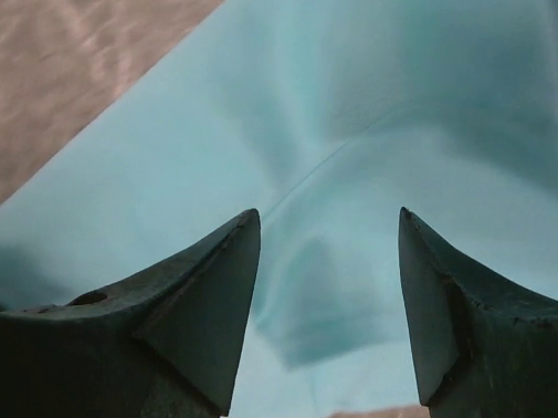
In the pointing direction, the distance still to close between the jaws and the teal cloth at (470, 65) is 4.9 centimetres.
Relative to the jaws, the side-to-side position of the teal cloth at (470, 65) is 5.1 centimetres right.
